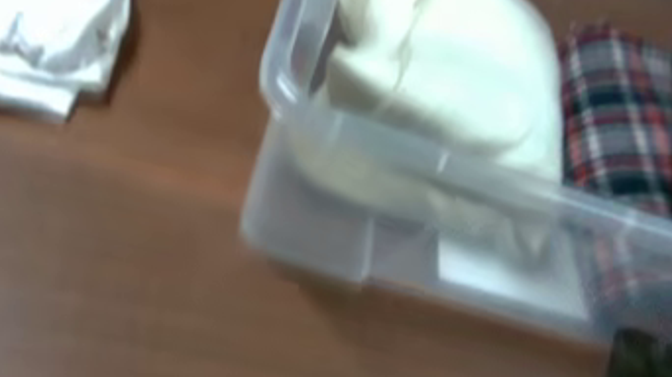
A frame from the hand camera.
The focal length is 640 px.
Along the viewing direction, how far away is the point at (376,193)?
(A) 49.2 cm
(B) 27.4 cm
B
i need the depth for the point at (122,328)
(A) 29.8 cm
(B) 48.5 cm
A
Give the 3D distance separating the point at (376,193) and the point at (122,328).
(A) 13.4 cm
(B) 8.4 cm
A
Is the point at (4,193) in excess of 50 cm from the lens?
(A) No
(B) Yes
A
